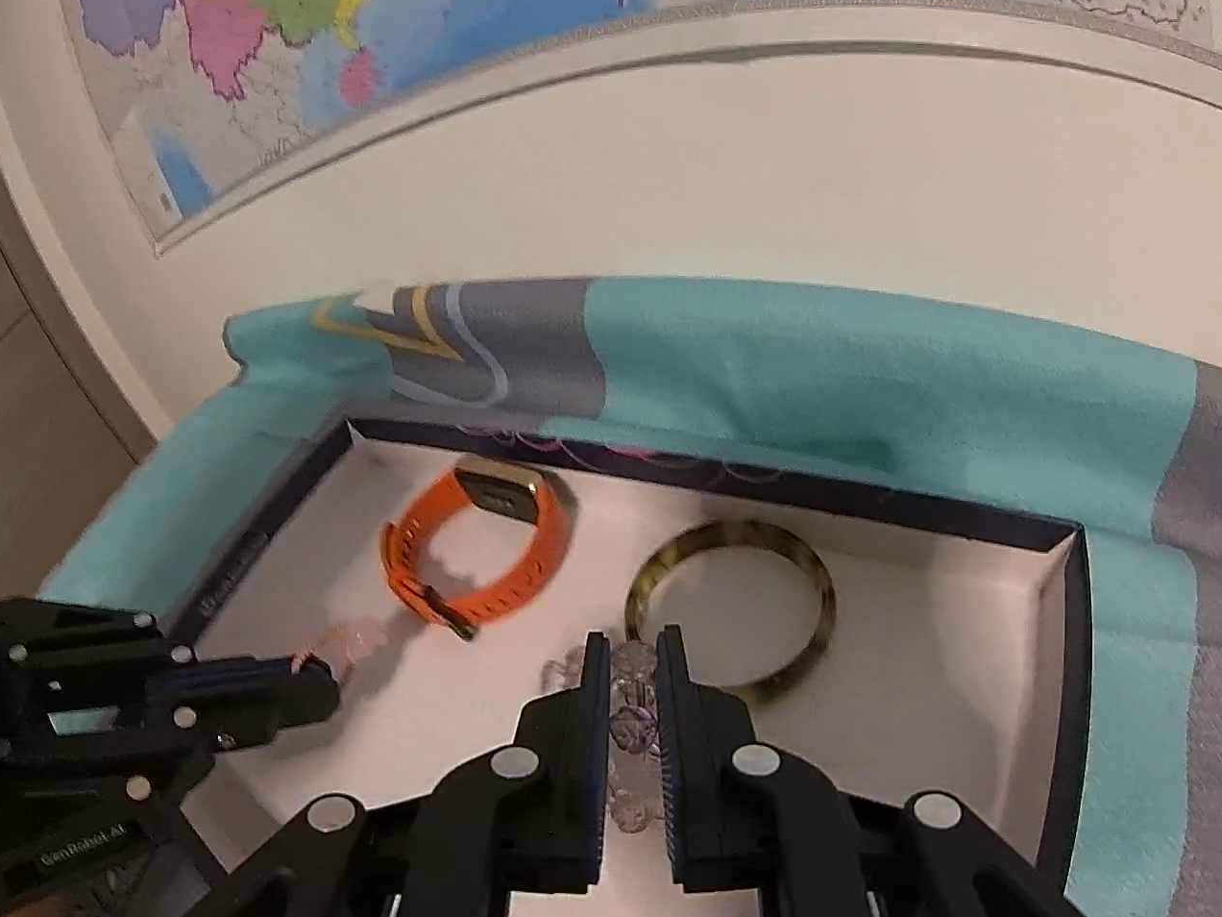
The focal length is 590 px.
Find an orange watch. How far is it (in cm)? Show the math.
Pixel: (515, 492)
Edge pixels: (407, 607), (549, 482)
Apparent size = sqrt((549 - 407)**2 + (607 - 482)**2) = 189 px
Actual size ~ 6.4 cm
Distance from the camera = focal length * actual size / apparent size = 590 * 6.4 / 189 = 20.0 cm
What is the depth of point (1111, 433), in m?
0.16
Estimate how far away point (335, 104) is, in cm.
24.0
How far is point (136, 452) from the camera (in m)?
1.04
